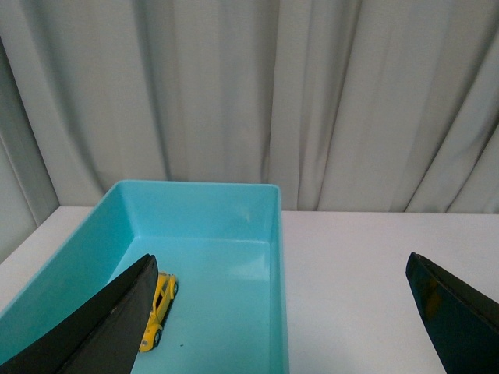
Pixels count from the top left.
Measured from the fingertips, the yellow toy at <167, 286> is 305 millimetres away.
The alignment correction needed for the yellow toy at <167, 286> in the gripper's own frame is 107 millimetres to the left and 215 millimetres down.
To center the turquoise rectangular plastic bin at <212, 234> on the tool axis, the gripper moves 66 millimetres to the left and 232 millimetres down.
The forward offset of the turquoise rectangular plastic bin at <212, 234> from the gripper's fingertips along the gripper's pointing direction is 311 millimetres.
